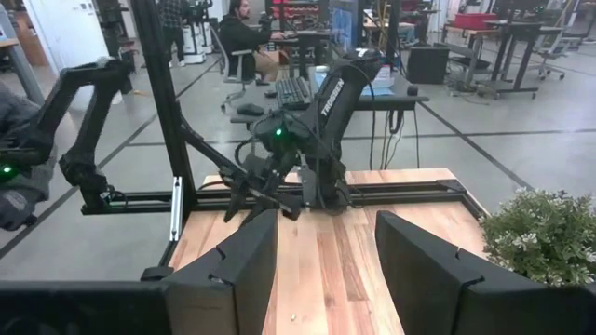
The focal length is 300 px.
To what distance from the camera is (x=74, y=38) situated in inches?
137.10

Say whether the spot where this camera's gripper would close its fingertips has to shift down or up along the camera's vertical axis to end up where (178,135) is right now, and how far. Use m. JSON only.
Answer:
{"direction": "up", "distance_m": 0.097}

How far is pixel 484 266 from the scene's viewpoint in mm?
66

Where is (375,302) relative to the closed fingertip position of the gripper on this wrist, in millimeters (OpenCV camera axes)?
(130, 226, 443)

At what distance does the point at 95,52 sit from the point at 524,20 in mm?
5707

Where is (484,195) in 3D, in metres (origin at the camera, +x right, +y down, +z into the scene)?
(1.435, 0.203, 2.319)

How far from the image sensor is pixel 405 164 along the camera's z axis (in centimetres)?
275.4

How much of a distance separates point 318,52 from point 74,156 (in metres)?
3.04

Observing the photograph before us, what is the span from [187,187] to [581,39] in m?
6.32

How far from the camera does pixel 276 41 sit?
3464mm

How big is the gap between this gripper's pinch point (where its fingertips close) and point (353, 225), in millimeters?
652

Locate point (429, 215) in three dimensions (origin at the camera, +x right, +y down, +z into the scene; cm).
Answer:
(33.4, 11.7, 76.9)

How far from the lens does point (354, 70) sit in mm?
678

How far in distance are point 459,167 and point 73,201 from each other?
325.2cm

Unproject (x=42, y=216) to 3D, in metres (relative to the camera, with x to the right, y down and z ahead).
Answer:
(-1.887, 0.344, 2.200)

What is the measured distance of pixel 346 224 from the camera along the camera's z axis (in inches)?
29.21

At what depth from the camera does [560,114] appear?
12.053 feet

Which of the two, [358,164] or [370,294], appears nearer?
[370,294]

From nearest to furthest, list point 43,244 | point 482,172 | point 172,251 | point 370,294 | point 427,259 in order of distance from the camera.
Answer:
point 427,259, point 370,294, point 172,251, point 43,244, point 482,172

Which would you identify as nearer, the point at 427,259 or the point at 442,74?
the point at 427,259

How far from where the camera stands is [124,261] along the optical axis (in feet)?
5.94

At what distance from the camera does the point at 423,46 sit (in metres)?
4.73

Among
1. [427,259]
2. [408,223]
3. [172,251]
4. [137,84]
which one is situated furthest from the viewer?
[137,84]

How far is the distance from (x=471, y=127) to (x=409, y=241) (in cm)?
391.7

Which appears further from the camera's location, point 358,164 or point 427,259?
point 358,164

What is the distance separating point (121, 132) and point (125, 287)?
3988 millimetres

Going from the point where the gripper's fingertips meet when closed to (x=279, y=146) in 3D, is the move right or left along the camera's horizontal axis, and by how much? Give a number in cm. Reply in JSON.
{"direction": "left", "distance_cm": 4.9}
